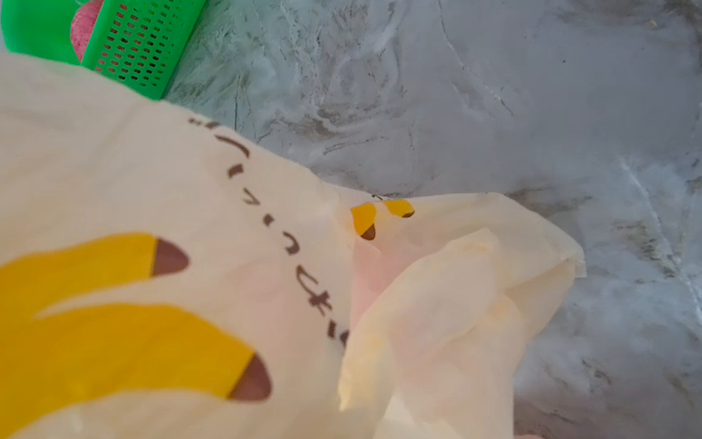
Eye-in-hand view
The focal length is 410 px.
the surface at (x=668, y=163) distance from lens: 21 cm
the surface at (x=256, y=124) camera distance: 37 cm
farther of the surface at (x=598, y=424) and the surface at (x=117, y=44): The surface at (x=117, y=44)
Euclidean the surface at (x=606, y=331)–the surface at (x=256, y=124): 30 cm
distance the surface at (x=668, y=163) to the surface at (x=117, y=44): 43 cm
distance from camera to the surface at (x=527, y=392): 23 cm
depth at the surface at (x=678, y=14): 22 cm
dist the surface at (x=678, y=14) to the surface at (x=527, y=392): 20 cm
